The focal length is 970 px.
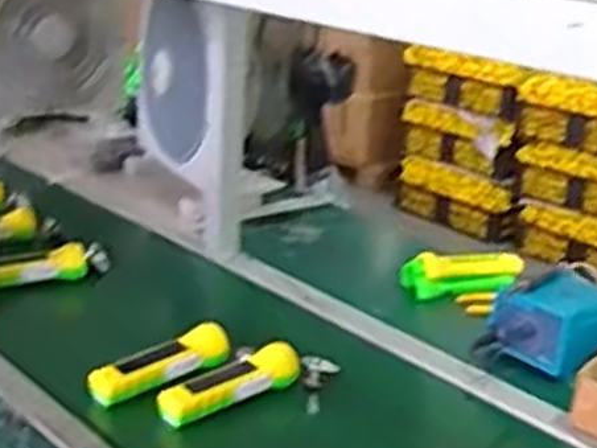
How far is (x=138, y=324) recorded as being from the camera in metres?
1.42

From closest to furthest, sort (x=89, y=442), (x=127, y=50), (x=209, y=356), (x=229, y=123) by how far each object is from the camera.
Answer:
(x=89, y=442)
(x=209, y=356)
(x=229, y=123)
(x=127, y=50)

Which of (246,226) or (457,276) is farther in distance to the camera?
(246,226)

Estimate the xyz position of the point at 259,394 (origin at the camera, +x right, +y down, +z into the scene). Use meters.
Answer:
(-0.043, 0.191, 1.090)

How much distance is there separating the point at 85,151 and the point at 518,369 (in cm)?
107.2

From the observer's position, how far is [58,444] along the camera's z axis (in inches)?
39.74

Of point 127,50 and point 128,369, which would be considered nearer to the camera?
point 128,369

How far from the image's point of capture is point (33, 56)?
2.00 m

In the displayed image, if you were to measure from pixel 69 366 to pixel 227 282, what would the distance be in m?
0.26

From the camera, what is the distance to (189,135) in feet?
5.50

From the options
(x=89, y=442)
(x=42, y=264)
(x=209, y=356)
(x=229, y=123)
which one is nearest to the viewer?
(x=89, y=442)

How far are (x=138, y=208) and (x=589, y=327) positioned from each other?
33.21 inches

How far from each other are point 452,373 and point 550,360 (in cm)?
12.0

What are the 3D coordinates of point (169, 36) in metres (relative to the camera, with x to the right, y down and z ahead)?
(-0.211, -0.309, 1.602)

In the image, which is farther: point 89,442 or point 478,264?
point 478,264

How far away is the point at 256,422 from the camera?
110.9cm

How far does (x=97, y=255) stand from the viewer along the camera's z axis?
140.8 cm

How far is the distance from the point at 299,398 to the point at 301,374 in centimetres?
2.8

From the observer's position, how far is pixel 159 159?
1.82 m

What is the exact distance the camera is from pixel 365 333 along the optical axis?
4.104 feet

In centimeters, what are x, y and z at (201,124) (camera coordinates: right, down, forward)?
(-16.3, -16.7, 164.4)

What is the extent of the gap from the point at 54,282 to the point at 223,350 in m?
0.34

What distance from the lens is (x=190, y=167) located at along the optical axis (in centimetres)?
167.4
